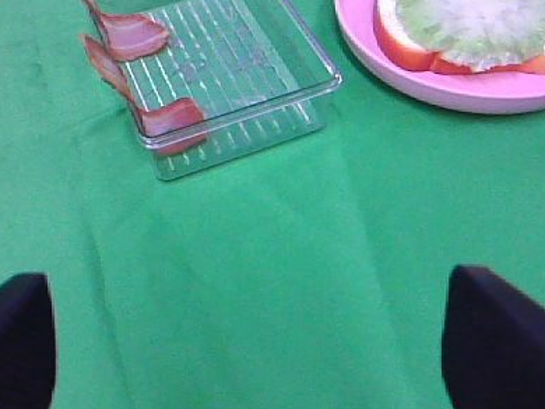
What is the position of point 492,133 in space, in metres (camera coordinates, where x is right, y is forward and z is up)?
(0.147, 0.466, 0.048)

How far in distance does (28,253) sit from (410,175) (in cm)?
24.0

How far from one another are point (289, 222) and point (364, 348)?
0.287 ft

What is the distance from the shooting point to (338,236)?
419 mm

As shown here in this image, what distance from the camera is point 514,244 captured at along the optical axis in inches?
16.40

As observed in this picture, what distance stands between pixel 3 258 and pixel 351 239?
8.15 inches

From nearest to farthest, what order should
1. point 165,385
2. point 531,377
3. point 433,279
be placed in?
point 531,377, point 165,385, point 433,279

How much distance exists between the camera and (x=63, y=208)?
0.430 metres

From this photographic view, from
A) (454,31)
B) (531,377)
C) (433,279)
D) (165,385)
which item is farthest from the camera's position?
(454,31)

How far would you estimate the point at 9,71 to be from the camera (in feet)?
1.645

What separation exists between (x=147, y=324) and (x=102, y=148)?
0.134 m

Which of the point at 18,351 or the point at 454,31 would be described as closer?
the point at 18,351

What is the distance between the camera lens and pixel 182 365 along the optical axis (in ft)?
1.225

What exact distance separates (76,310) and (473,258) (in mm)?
228

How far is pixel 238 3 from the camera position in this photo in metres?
0.542

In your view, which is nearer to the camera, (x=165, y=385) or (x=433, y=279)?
(x=165, y=385)

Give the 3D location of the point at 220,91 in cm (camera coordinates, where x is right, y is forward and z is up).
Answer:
(-3.7, 48.7, 8.1)

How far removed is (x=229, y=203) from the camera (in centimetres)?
43.3

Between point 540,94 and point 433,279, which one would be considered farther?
point 540,94

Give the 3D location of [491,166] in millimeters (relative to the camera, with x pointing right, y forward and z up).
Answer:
(140, 450, 25)

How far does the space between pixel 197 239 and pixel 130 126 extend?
4.14 inches

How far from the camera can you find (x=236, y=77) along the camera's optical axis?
495 millimetres

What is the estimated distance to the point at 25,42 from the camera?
20.51 inches
